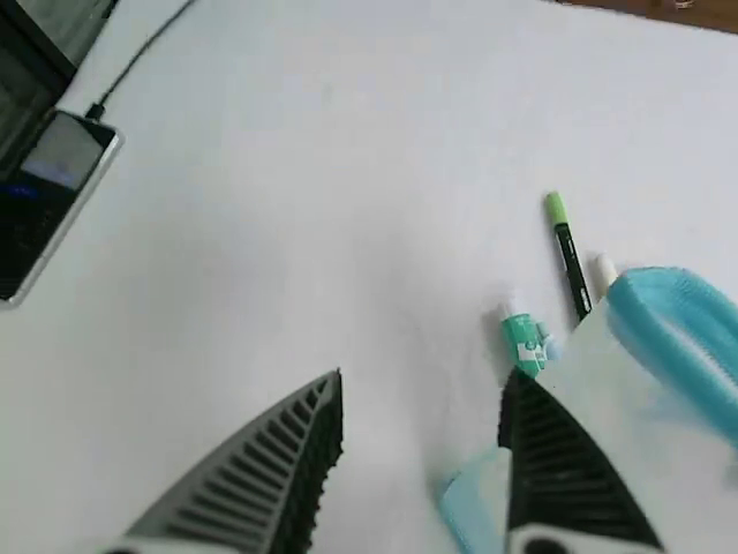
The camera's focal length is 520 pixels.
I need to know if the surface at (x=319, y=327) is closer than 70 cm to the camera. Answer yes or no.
Yes.
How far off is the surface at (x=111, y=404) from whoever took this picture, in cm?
About 34.1 cm.
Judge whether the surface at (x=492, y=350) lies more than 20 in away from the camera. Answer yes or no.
No.
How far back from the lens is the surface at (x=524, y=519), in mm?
About 82 mm.
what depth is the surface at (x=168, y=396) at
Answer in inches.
About 13.3 in.
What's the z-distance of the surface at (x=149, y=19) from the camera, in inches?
About 15.7 in.
